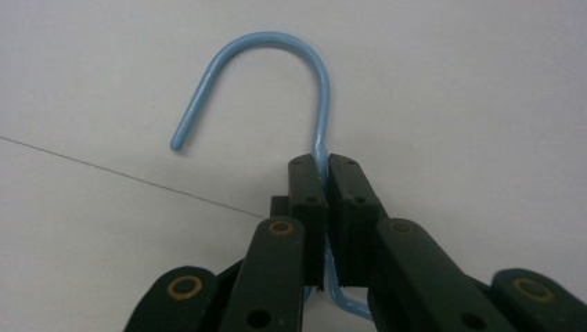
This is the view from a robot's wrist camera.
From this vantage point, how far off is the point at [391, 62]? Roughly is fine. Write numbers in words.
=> one hundred fourteen millimetres
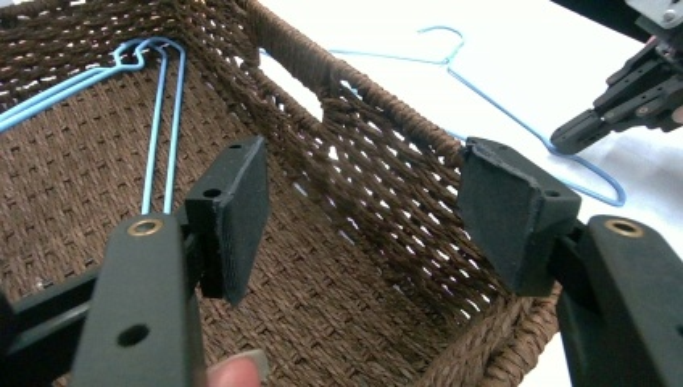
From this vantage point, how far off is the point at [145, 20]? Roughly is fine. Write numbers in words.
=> three hundred twenty-two millimetres
